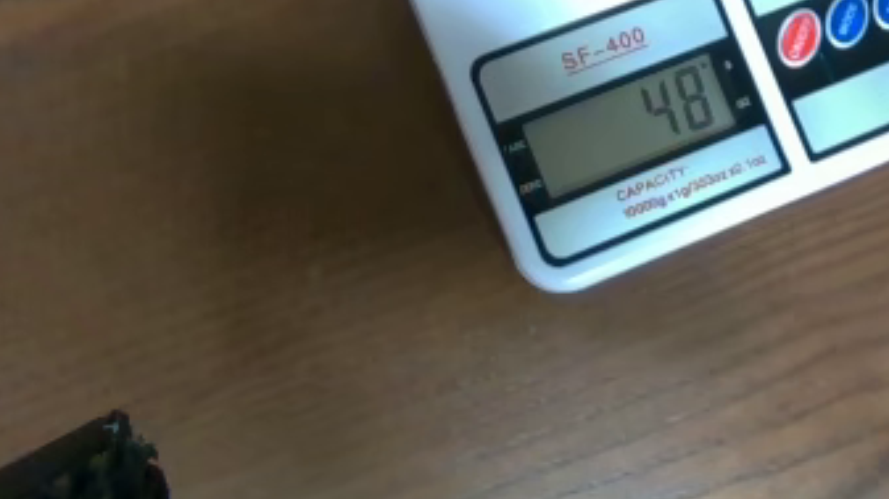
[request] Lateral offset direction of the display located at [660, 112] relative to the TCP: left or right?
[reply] right
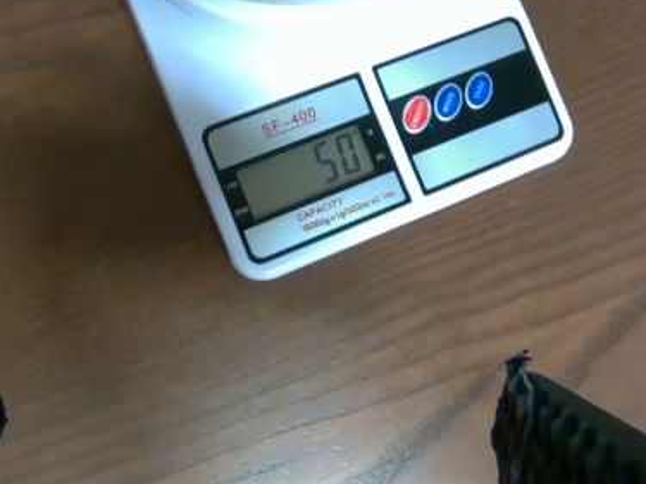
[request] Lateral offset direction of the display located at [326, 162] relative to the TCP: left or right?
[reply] right
